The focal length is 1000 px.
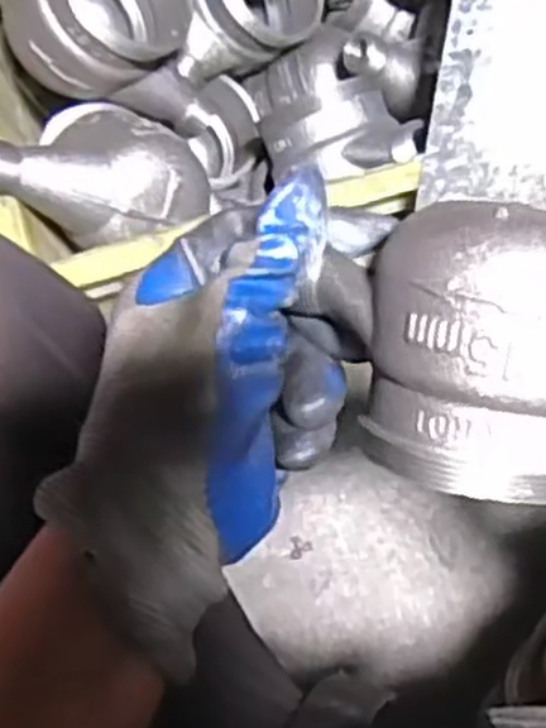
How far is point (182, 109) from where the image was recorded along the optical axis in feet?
1.980

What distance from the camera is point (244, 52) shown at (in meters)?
0.627

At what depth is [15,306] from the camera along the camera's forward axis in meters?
0.396

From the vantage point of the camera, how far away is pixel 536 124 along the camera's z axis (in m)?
0.516

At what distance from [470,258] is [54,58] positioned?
0.346m

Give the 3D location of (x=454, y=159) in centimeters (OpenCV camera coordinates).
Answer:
(9.4, -10.6, 51.5)

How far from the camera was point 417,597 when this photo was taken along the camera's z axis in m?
0.760

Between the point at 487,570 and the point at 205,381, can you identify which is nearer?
the point at 205,381

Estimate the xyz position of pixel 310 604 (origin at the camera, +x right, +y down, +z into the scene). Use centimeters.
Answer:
(2.9, 18.8, 77.5)

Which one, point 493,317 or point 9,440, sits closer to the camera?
point 493,317

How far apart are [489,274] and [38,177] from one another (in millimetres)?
313

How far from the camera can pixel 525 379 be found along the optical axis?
27.4cm

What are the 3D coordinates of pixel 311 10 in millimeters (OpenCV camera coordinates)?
(25, -224, 641)

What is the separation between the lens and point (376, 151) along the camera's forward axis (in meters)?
0.550

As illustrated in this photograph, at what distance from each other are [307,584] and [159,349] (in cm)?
51.9

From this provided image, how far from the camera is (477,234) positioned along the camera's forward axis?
0.903 ft

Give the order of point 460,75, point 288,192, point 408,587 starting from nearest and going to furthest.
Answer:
point 288,192 < point 460,75 < point 408,587

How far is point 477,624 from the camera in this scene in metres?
0.755

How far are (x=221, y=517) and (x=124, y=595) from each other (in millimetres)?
38

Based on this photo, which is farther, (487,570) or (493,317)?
(487,570)

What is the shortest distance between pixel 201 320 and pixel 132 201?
10.21 inches

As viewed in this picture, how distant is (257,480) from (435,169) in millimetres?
268

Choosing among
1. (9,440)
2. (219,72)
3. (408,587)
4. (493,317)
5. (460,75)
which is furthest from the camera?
(408,587)
